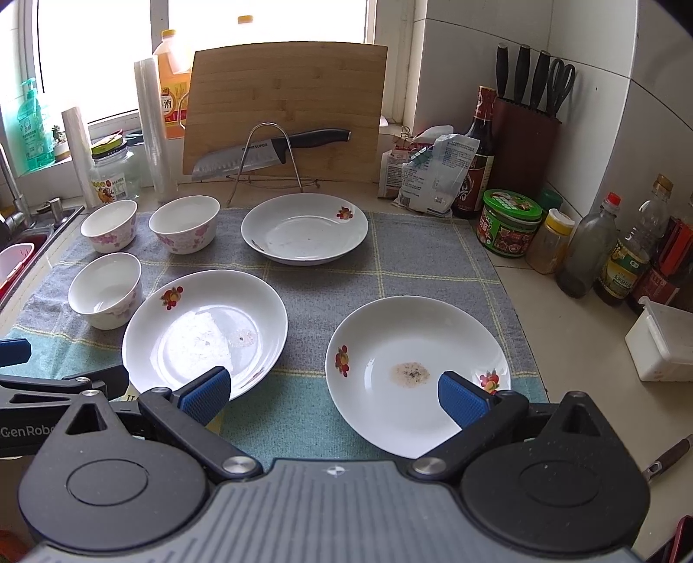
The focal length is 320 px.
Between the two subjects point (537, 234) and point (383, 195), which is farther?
point (383, 195)

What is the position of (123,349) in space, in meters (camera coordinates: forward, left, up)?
(0.272, 0.218, -0.056)

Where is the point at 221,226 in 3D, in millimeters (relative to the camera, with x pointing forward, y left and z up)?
(485, 183, 109)

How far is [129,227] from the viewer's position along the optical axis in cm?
42.5

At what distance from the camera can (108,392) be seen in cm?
13.5

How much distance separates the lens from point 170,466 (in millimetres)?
50

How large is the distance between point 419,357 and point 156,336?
28.5 cm

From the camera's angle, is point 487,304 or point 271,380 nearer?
point 271,380

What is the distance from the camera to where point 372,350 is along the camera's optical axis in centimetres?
32.1

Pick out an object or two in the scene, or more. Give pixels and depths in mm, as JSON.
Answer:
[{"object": "knife block", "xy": [526, 143], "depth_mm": 433}]

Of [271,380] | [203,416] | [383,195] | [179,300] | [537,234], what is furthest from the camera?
[383,195]

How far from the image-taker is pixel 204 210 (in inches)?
18.05

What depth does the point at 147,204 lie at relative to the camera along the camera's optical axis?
555mm

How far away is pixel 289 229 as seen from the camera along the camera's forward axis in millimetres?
476

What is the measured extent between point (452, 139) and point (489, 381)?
1.238ft

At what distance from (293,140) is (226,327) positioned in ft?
1.045

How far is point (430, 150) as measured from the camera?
47.4cm

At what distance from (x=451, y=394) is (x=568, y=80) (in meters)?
0.566
